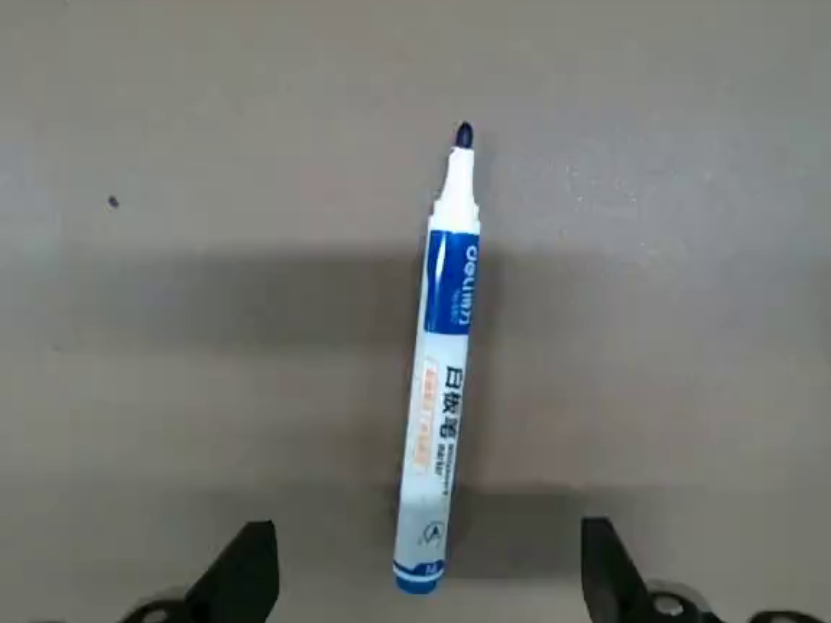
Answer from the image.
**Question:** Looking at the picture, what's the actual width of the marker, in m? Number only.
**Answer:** 0.015

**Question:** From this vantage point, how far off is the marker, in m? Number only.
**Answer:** 0.158

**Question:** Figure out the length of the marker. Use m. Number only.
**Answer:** 0.137

